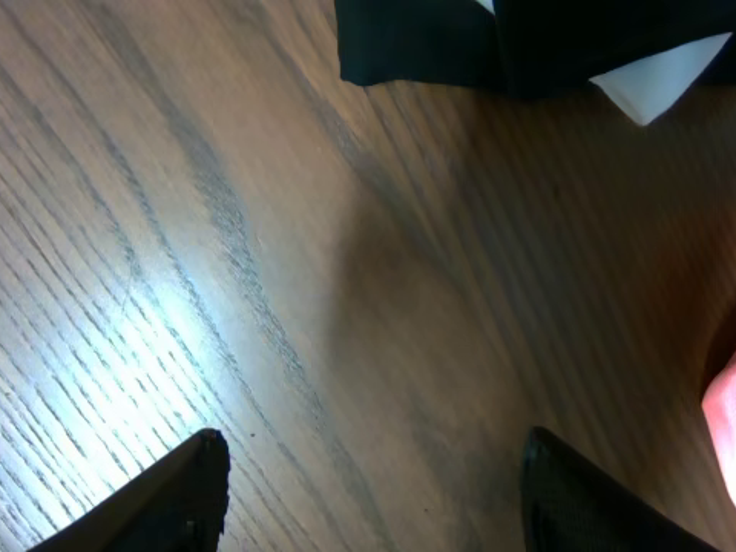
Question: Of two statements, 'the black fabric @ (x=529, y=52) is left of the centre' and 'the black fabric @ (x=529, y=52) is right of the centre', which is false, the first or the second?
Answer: The first.

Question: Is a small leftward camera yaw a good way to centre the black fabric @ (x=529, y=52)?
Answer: No.

